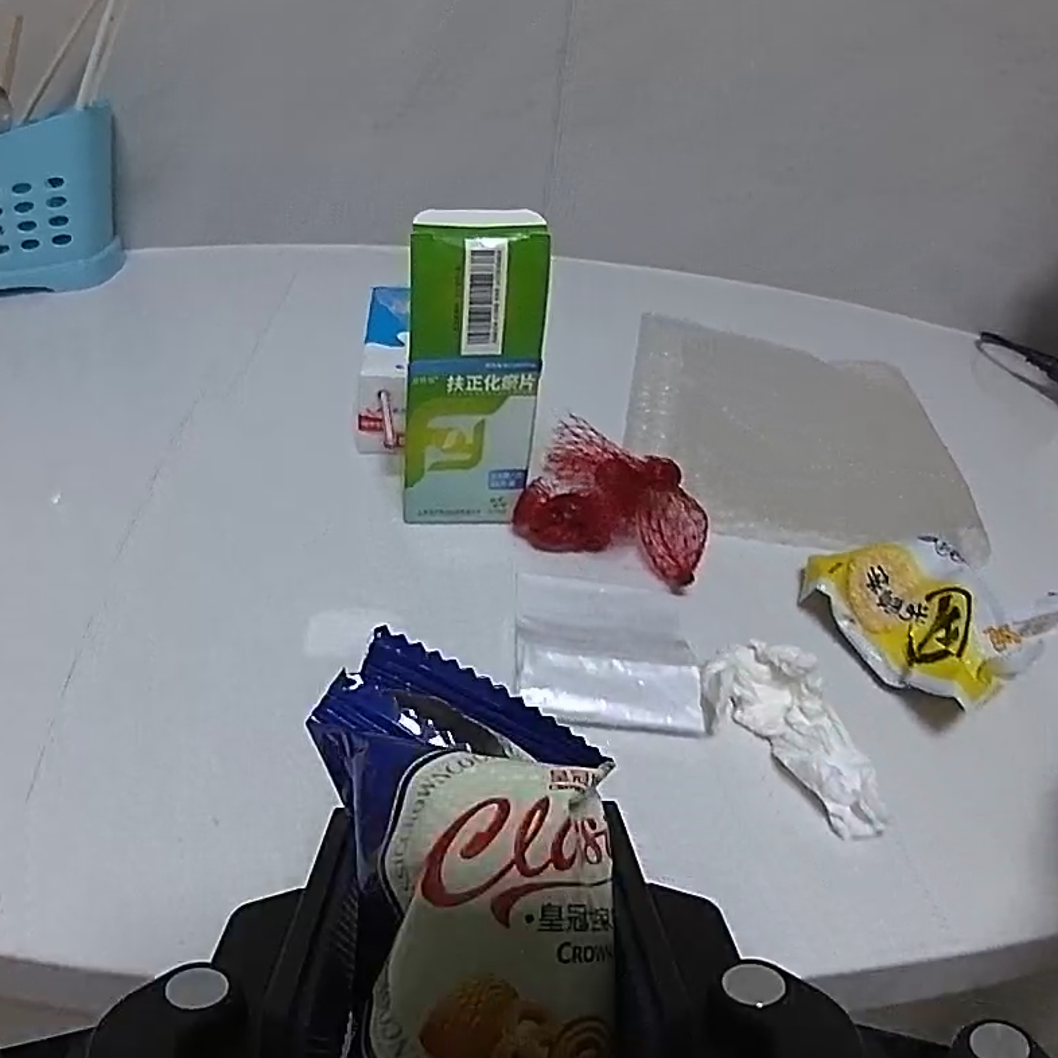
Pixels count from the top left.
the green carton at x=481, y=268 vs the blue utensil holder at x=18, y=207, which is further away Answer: the blue utensil holder
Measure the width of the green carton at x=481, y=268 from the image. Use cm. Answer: 4.6 centimeters
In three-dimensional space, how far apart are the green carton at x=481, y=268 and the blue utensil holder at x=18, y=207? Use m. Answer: 0.417 meters
